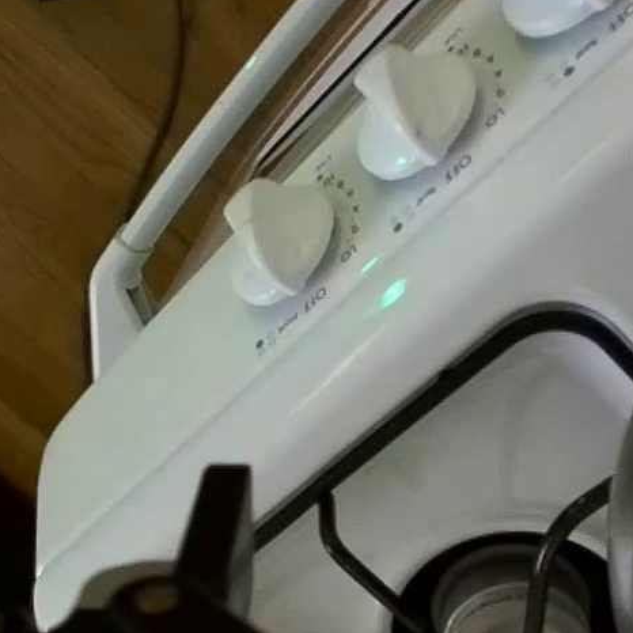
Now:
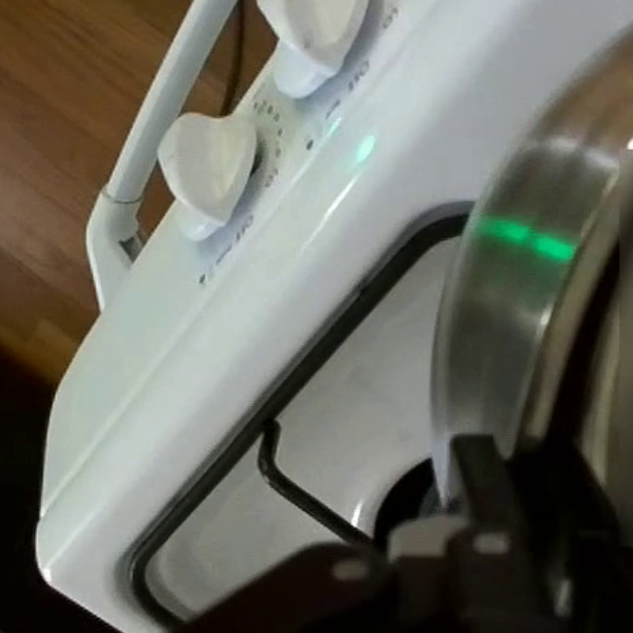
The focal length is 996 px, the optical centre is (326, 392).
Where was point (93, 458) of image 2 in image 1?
[113, 515]
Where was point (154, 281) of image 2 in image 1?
[191, 338]
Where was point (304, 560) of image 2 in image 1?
on the gripper
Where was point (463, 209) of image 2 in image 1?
[560, 309]
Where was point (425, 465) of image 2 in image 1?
[461, 548]
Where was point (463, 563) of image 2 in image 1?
on the gripper
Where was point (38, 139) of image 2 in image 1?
out of view
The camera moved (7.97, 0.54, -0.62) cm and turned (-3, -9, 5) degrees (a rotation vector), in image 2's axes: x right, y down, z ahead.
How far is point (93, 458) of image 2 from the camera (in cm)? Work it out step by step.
In image 1: (113, 515)
Lens distortion: small
Without the rotation = (113, 515) rotated by (3, 9, -5) degrees = (282, 471)
Disparity in x = 282 - 93 = 189 px
Pixels from centre = 282 - 326 = -44 px
Depth = (focal length * move right - pixels from centre * move ahead) / disparity = (996 * 7.97 - (-44) * (-0.62)) / 189 = (7938.12 - 27.28) / 189 = 7910.84 / 189 = 41.9 cm
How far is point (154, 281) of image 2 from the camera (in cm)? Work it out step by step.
In image 1: (191, 338)
Lens distortion: small
Without the rotation = (191, 338) rotated by (3, 9, -5) degrees = (341, 291)
Disparity in x = 341 - 154 = 187 px
Pixels from centre = 341 - 326 = 15 px
Depth = (focal length * move right - pixels from centre * move ahead) / disparity = (996 * 7.97 - 15 * (-0.62)) / 187 = (7938.12 - (-9.3)) / 187 = 7947.42 / 187 = 42.5 cm
